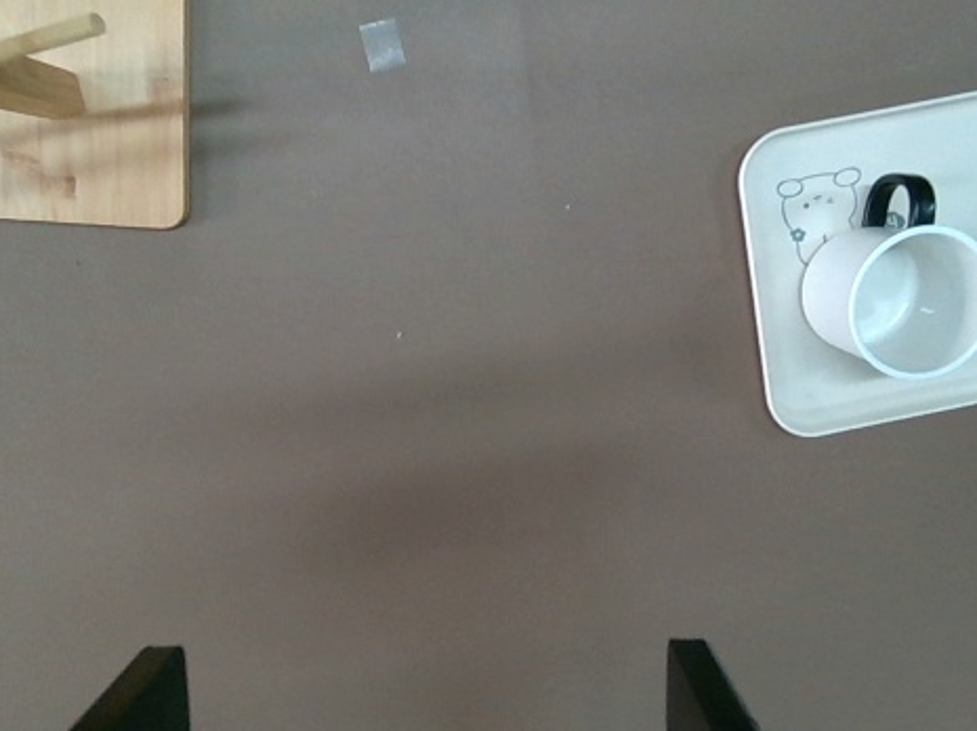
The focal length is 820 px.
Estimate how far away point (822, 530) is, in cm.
60.8
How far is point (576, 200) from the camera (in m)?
0.555
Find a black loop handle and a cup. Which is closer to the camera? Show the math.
Black loop handle: pixel (919, 188), depth: about 49.9 cm
Cup: pixel (904, 301), depth: about 58.0 cm
Comparison: 49.9 < 58.0
Answer: black loop handle
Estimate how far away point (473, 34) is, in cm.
53.1
